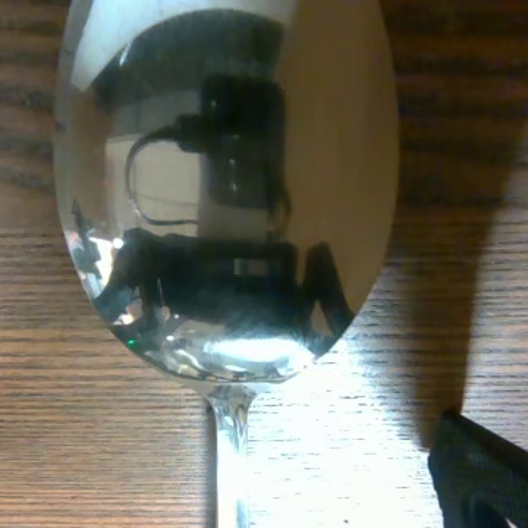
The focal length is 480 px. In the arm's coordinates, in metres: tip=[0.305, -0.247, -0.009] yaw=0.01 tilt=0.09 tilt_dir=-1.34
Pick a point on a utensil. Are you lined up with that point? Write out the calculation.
Utensil: at (228, 132)
Spot straight below the gripper: (204, 431)
Error right in the picture ~ 0.003 m
Error up in the picture ~ 0.063 m
Picture right, in the arm's axes = (cos(yaw), sin(yaw)) = (cos(0.01), sin(0.01)) = (1.000, 0.010)
Picture up, in the arm's axes = (-sin(yaw), cos(yaw)) = (-0.010, 1.000)
Move = error right * picture right + error up * picture up = 0.003 * (1.000, 0.010) + 0.063 * (-0.010, 1.000) = (0.002, 0.063) m
New position = tip + move = (0.305, -0.247) + (0.002, 0.063) = (0.307, -0.184) m
Length of the move = sqrt(0.002**2 + 0.063**2) = 0.063 m
Lined up (within 0.02 m)? 0.063 >= 0.02, so no
